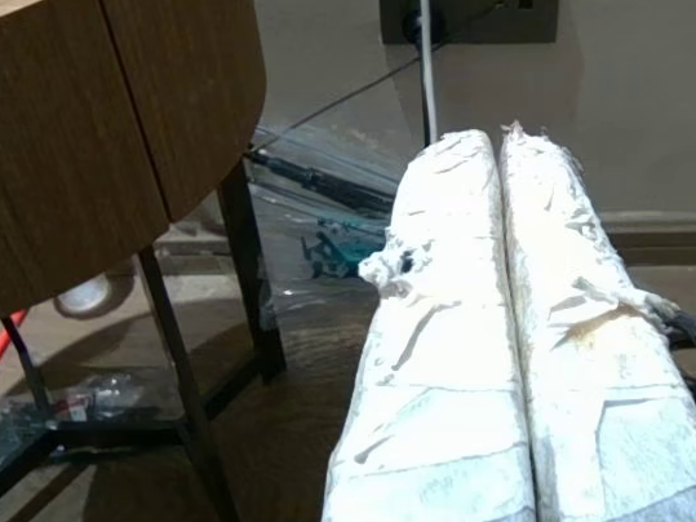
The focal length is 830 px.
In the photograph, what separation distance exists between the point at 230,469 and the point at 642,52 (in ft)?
1.984

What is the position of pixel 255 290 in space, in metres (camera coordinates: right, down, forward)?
(-0.093, 0.029, 0.851)

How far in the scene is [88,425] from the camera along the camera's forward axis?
867mm

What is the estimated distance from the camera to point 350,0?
81.0 centimetres

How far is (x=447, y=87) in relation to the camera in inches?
34.40

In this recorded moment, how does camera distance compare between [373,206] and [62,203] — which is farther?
[373,206]

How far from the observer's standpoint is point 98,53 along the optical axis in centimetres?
40.3

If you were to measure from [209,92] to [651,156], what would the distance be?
0.614 metres

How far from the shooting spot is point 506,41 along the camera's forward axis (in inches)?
32.40

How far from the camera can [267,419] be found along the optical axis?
918 mm

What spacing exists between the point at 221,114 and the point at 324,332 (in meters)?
0.537

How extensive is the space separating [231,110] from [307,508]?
0.477 m

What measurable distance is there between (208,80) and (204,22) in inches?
1.32

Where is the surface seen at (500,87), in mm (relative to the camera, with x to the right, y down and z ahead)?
(162, -185, 868)

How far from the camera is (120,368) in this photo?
0.995m

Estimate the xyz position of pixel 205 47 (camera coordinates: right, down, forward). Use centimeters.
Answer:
(-8.0, -12.0, 46.6)

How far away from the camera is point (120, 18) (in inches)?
15.87

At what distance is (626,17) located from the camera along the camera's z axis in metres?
0.793

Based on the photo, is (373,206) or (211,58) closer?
(211,58)

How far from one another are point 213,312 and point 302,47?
0.357 meters
